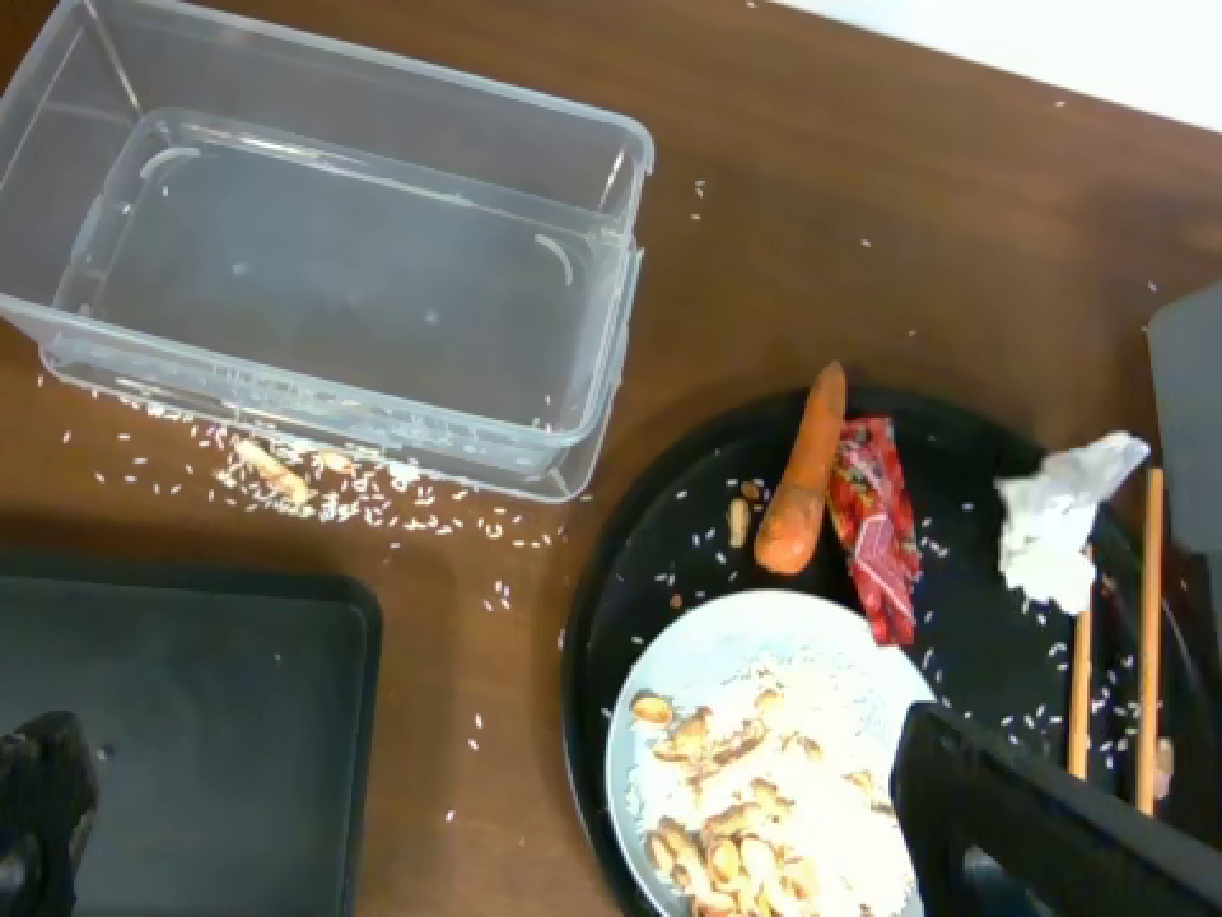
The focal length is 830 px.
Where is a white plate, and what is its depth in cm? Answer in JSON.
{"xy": [803, 632], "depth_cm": 45.2}
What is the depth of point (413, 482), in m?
0.467
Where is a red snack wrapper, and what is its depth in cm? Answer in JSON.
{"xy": [874, 520], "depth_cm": 46.6}
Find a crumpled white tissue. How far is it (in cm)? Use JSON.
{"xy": [1062, 518], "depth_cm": 46.0}
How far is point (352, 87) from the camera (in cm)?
46.4
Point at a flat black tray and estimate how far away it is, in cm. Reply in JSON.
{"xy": [67, 689], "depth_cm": 41.2}
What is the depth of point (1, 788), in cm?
7.9
